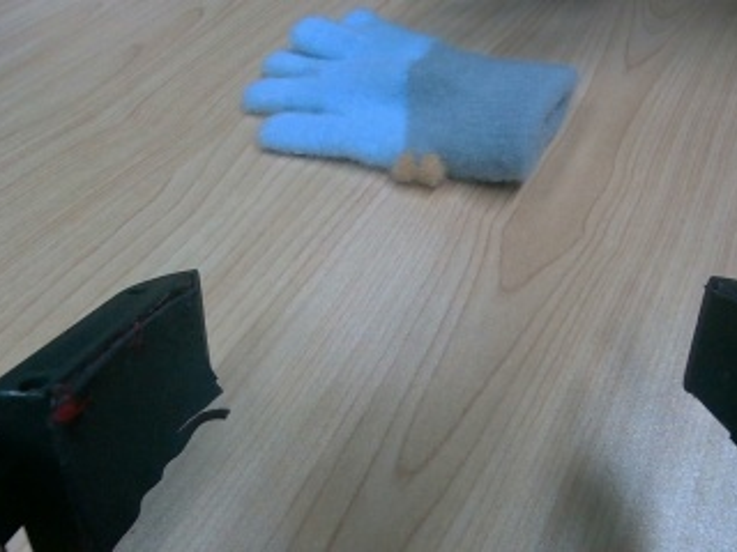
Question: I need to know: is the spot at column 118, row 63 over 6 inches from the camera?
Answer: yes

Question: depth check: the spot at column 176, row 364 vs the glove located at column 408, row 97, which is farther
Answer: the glove located at column 408, row 97

Question: Is distance camera to the spot at column 1, row 350 smaller than 4 inches?
Answer: no

Question: Given the spot at column 325, row 293 and the spot at column 731, row 42, return the one farther from the camera.
Answer: the spot at column 731, row 42

Question: Compute the depth of the spot at column 427, row 445 in camera coordinates. Roughly is fine. Say it as you would aloud.
Answer: five inches

Question: How far into the scene is the spot at column 733, row 493, counting from the camera? Roughly is fine. Say it as you would aloud.
Answer: four inches

Question: What's the straight distance from the spot at column 118, row 63 over to the glove located at column 408, row 97? Roughly is fine. Say it as you would aloud.
Answer: six inches

